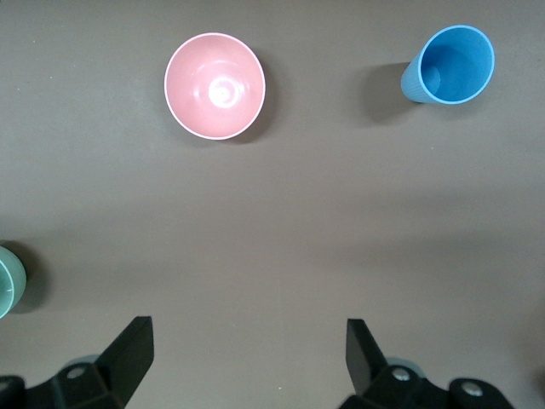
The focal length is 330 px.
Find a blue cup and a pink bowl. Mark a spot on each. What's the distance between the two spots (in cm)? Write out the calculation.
Blue cup: pixel (451, 72), depth ≈ 43.2 cm
Pink bowl: pixel (215, 78), depth ≈ 47.2 cm
Difference across the image ≈ 32.0 cm
Depth difference = 47.2 − 43.2 = 4.0 cm
Total distance = √(difference across the image² + depth difference²) = √(32.0² + 4.0²) = 32.2 cm
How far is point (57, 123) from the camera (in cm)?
51.1
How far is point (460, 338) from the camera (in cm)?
53.7
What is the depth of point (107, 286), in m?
0.559
